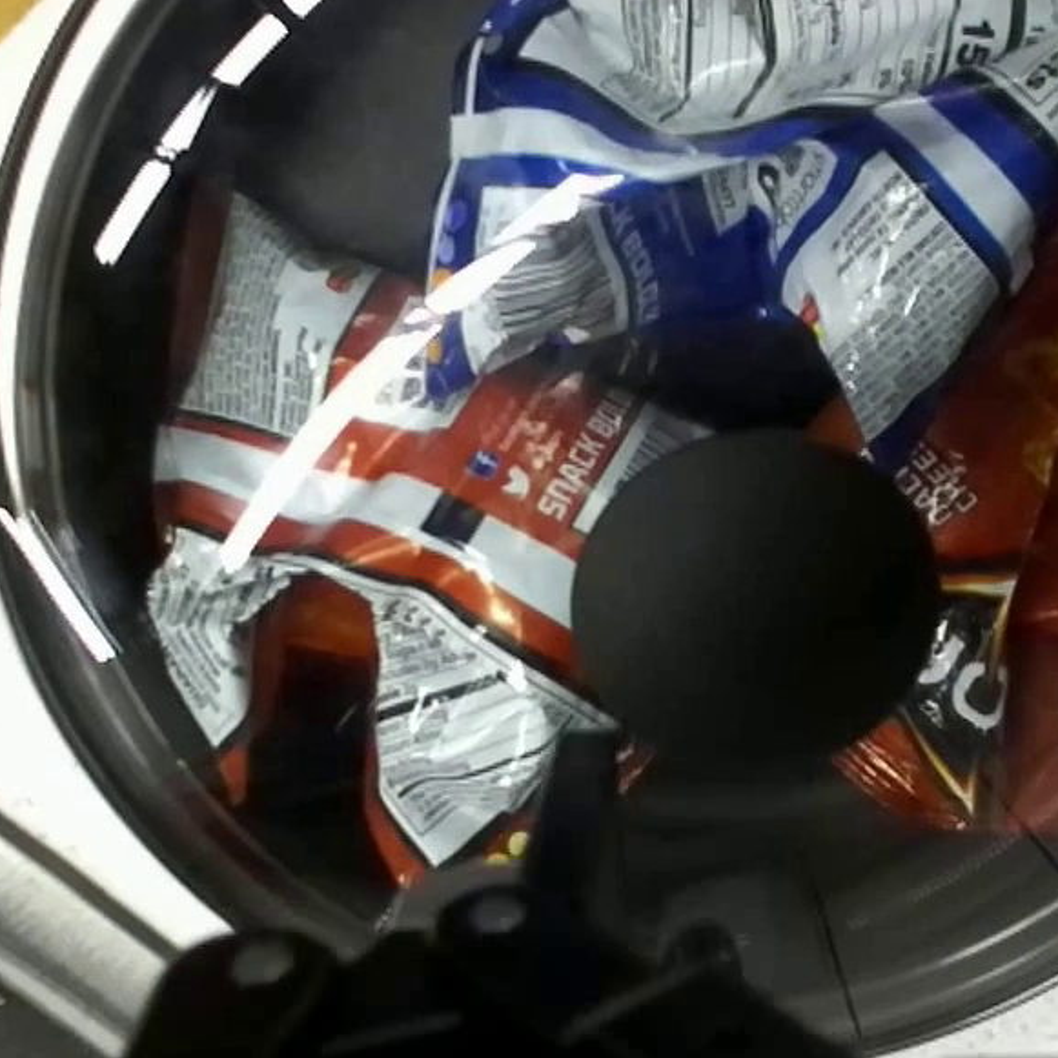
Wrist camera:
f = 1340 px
The knob appears at a camera distance of 8 inches.
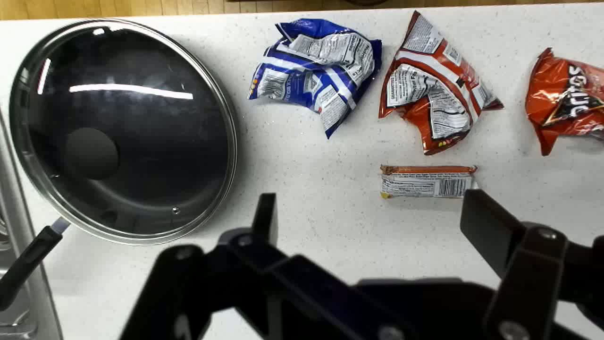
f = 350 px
The blue chip bag at (321, 66) appears at a camera distance of 16 inches.
